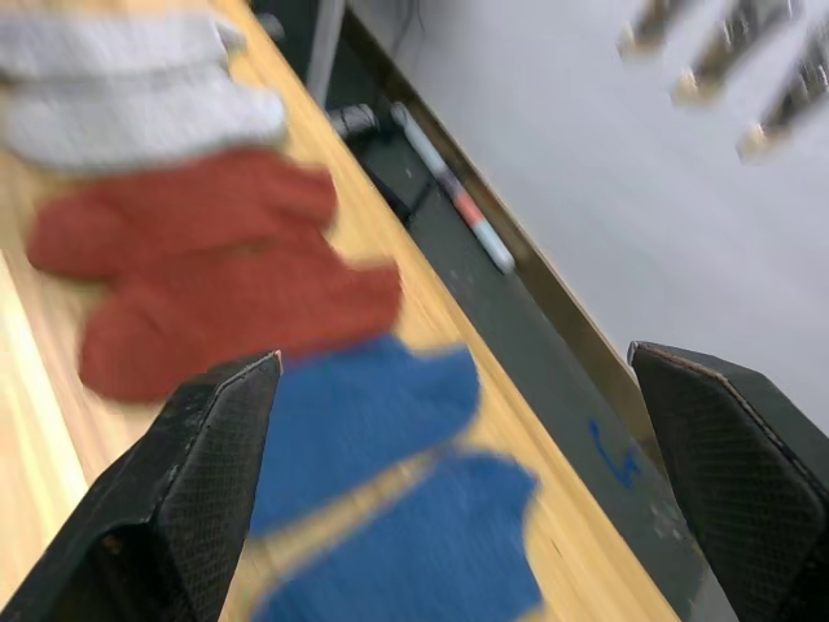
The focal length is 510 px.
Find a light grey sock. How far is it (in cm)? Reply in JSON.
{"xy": [44, 46], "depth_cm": 34.4}
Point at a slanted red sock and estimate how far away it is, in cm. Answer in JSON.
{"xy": [124, 223], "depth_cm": 30.1}
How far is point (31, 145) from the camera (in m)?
0.30
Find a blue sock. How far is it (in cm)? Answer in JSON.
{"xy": [372, 404], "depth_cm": 29.8}
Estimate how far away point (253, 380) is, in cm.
8.9
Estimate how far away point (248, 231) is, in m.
0.33
